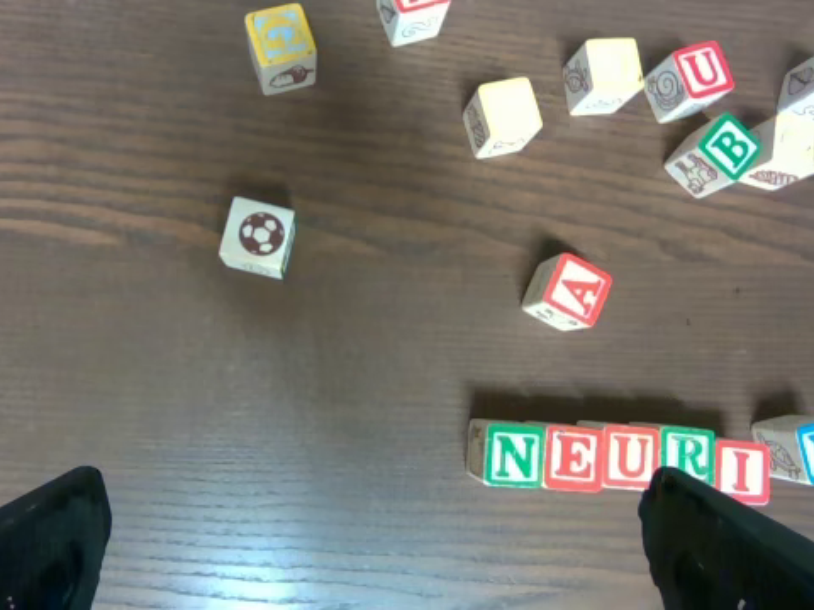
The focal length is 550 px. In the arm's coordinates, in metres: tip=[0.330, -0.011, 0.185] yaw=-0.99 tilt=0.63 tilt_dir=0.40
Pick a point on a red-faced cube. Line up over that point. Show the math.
Red-faced cube: pixel (741, 456)
Going straight down, the gripper lands at: (317, 431)
Offset right in the image ≈ 0.214 m
Offset up in the image ≈ -0.011 m
Image right, in the arm's axes = (cos(yaw), sin(yaw)) = (cos(-0.99), sin(-0.99)) = (0.549, -0.836)
Image up, in the arm's axes = (-sin(yaw), cos(yaw)) = (0.836, 0.549)
Move = offset right × image right + offset up × image up = 0.214 × (0.549, -0.836) + (-0.011) × (0.836, 0.549) = (0.108, -0.185) m
Target = tip + move = (0.330, -0.011) + (0.108, -0.185) = (0.438, -0.196) m
Length of the move = √(0.108² + (-0.185)²) = 0.214 m
Lined up before the move (within 0.02 m)? 0.214 ≥ 0.02, so no
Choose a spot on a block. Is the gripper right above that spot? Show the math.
Block: pixel (295, 65)
Going straight down, the gripper lands at: (317, 431)
Offset right in the image ≈ -0.016 m
Offset up in the image ≈ 0.185 m
Image right, in the arm's axes = (cos(yaw), sin(yaw)) = (cos(-0.99), sin(-0.99)) = (0.549, -0.836)
Image up, in the arm's axes = (-sin(yaw), cos(yaw)) = (0.836, 0.549)
Move = offset right × image right + offset up × image up = -0.016 × (0.549, -0.836) + 0.185 × (0.836, 0.549) = (0.146, 0.115) m
Target = tip + move = (0.330, -0.011) + (0.146, 0.115) = (0.476, 0.104) m
Length of the move = √(0.146² + 0.115²) = 0.186 m
Lined up (within 0.02 m)? 0.186 ≥ 0.02, so no
